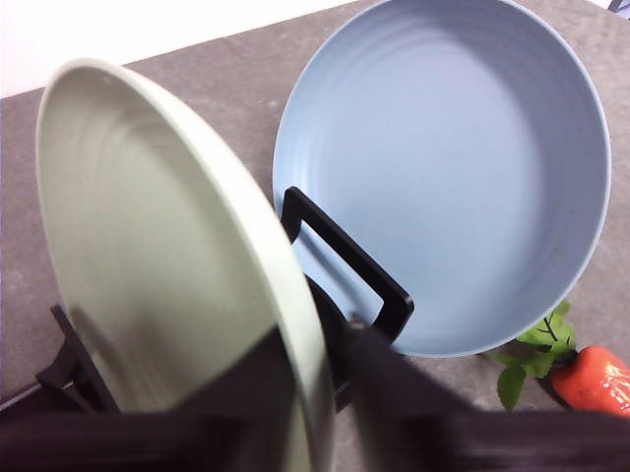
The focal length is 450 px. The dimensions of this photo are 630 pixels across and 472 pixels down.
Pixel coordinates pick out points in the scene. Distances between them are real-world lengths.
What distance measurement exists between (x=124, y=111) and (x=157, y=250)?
55 millimetres

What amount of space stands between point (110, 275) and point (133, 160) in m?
0.07

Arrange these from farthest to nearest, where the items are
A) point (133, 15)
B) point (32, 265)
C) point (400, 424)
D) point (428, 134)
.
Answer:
1. point (133, 15)
2. point (32, 265)
3. point (428, 134)
4. point (400, 424)

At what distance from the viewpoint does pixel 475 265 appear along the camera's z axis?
253mm

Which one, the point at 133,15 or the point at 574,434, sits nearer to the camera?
the point at 574,434

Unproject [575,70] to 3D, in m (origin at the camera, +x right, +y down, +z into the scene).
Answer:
(0.112, -0.074, 0.199)

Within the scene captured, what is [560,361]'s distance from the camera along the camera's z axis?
283 mm

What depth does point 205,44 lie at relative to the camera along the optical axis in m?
0.53

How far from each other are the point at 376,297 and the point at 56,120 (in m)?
0.20

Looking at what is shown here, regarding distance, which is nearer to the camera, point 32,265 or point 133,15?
point 32,265

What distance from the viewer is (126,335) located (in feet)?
0.71

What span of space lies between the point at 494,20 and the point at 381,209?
122 millimetres

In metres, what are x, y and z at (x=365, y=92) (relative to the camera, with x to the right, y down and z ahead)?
(0.028, -0.093, 0.290)

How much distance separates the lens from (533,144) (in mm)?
231

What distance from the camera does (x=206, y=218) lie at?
15.4 centimetres

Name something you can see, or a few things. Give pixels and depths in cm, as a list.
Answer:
- green plate (158, 266): 18.3 cm
- blue plate (453, 177): 26.3 cm

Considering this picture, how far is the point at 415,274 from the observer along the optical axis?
0.899ft

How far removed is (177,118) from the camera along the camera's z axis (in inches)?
4.25
